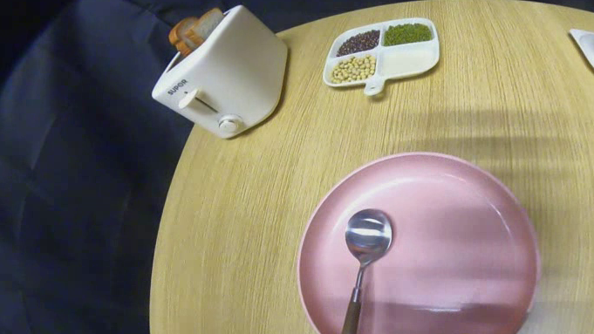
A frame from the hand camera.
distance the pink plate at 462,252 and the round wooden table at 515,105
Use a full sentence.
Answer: The distance of the pink plate at 462,252 from the round wooden table at 515,105 is about 18.7 centimetres.
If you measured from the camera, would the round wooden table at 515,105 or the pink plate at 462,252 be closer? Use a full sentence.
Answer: For the round wooden table at 515,105 versus the pink plate at 462,252, closer to the camera is the pink plate.
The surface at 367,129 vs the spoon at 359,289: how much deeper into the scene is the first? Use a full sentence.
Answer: Taking the spoon at 359,289 as the reference, the surface at 367,129 is farther away by 10.3 centimetres.
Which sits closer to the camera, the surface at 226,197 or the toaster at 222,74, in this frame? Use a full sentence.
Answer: In this photo, of the surface at 226,197 and the toaster at 222,74, the one closer to the camera is the toaster at 222,74.
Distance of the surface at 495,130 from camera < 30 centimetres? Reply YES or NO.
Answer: YES
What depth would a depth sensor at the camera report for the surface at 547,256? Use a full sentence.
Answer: The scene depth at the surface at 547,256 is 15.3 centimetres.
